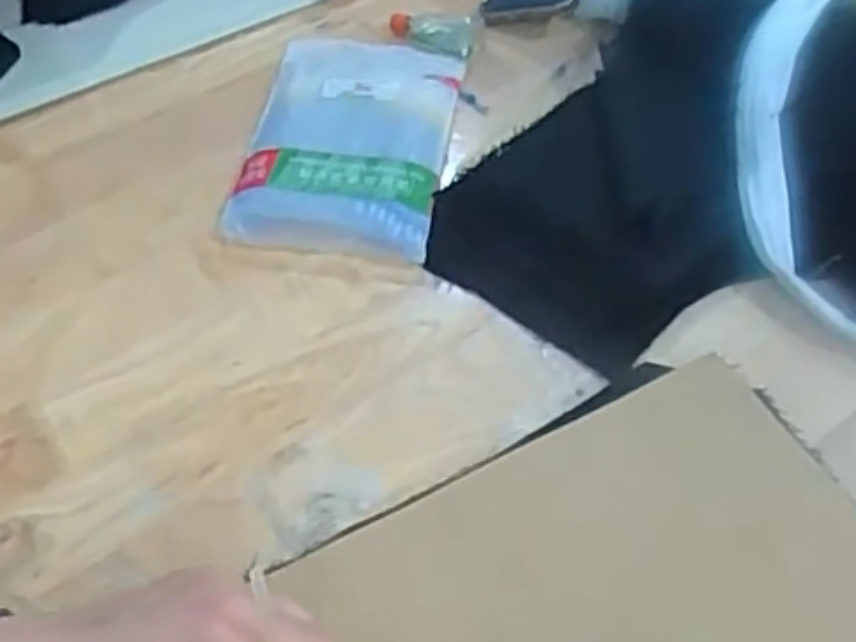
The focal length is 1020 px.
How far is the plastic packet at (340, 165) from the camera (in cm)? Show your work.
Opposite edges: (359, 41), (319, 251)
True size ≈ 12.6 cm
Size in the image = √((359 - 319)² + (251 - 41)²) = 214 px
Distance from the camera = focal length · true size / size in the image = 1020 · 12.6 / 214 = 60.1 cm
